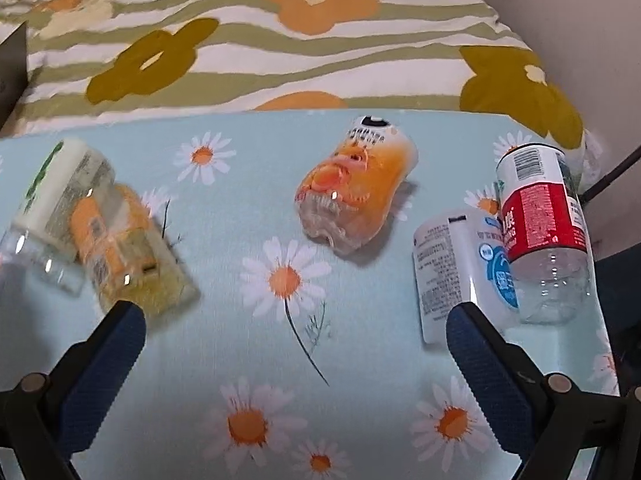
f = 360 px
Query: To tow the red-labelled cup near (543,232) farther from the orange cartoon cup near (350,186), which way should the robot drag it, left or right?
A: right
B: left
Result: A
Query: To set a sponge in the same half of the image as the red-labelled cup near (543,232), should the robot put it in the right or left half?
A: right
B: left
Result: A
Query: After a horizontal mirror of the image, is the orange cartoon cup near (350,186) found to the left or right of the orange-labelled cup near (128,256)?
A: right
B: left
Result: B
